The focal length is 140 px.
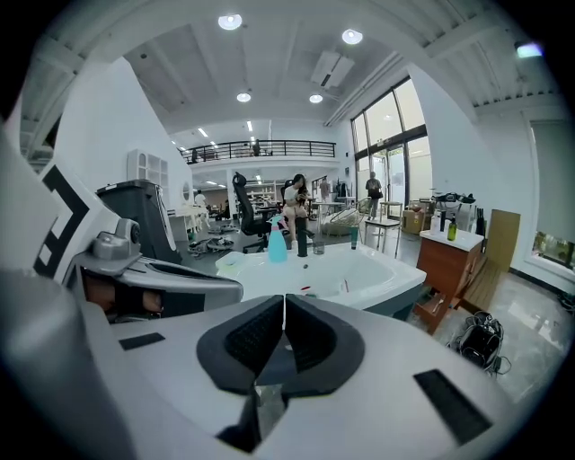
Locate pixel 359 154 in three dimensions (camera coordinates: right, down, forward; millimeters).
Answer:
(2843, -2815, 4486)

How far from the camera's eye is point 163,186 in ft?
7.46

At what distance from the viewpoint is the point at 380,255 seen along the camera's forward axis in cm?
52.6

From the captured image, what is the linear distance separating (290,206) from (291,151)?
4.16m

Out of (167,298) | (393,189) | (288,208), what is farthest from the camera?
(393,189)

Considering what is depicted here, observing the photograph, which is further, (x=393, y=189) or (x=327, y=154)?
(x=327, y=154)

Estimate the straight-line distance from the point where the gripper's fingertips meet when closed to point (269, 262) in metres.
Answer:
0.46

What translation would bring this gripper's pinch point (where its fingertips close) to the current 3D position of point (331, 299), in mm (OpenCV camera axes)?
(118, 124, 197)

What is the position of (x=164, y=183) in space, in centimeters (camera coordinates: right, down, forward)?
(-265.2, -97.0, 230.9)

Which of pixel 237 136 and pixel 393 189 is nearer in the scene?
pixel 393 189

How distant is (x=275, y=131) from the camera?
496.9 cm

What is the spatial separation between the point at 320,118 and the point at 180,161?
5527mm

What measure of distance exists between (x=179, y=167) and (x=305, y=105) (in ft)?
16.44

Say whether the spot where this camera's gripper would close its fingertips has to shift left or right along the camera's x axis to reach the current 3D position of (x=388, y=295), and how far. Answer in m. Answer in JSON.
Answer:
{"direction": "right", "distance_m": 0.286}

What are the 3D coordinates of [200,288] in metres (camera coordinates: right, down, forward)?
(-0.064, 0.046, 0.088)

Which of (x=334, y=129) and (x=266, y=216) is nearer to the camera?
(x=266, y=216)

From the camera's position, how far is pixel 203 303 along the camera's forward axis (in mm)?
89

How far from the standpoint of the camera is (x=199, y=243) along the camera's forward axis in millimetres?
2066

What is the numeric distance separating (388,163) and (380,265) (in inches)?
185.35

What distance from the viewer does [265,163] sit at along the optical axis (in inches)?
208.92

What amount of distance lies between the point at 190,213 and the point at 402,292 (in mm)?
4106

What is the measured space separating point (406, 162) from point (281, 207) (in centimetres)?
377.6

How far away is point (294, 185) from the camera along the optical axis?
2.27 m

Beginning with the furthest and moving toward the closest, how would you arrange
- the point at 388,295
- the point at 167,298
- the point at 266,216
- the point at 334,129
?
the point at 334,129
the point at 266,216
the point at 388,295
the point at 167,298

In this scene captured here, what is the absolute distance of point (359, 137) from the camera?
4.36 meters

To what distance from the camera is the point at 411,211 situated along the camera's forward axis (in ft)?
7.70

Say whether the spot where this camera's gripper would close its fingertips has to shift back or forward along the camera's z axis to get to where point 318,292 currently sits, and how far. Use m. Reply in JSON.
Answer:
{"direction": "forward", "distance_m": 0.411}
